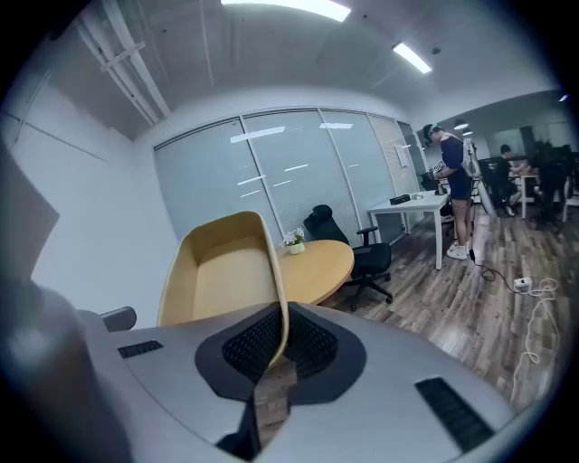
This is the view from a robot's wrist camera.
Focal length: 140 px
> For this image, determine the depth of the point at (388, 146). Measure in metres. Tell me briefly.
The point at (388, 146) sits about 1.93m away.
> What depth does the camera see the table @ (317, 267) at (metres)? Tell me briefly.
I'd say 0.74m.
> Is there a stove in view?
no
